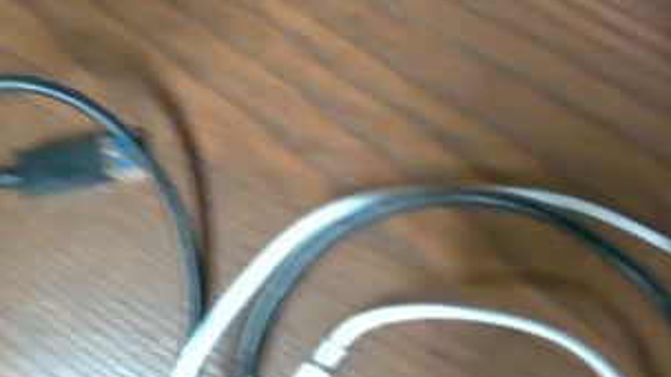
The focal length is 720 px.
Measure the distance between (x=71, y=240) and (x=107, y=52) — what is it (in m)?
0.061

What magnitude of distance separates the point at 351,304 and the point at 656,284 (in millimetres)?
80

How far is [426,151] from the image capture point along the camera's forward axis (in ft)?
0.704

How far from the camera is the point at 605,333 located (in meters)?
0.206

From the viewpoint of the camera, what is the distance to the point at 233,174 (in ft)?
0.705

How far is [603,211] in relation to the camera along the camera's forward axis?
21.0 centimetres

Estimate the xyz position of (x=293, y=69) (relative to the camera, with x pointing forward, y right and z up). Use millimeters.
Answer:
(220, -13, 36)

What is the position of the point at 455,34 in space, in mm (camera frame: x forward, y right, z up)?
(220, 34, 45)

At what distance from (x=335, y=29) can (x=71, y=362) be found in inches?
5.05

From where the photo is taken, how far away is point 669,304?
20.6cm

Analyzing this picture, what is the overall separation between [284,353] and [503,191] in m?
0.076

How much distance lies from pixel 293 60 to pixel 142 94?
0.048 meters

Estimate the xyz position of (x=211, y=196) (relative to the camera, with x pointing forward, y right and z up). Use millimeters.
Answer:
(214, -38, -2)

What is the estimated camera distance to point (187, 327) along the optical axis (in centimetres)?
20.8

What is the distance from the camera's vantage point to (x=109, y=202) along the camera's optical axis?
0.214m

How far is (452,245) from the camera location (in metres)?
0.210

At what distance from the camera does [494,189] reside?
21.2cm

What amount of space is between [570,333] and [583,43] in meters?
0.081
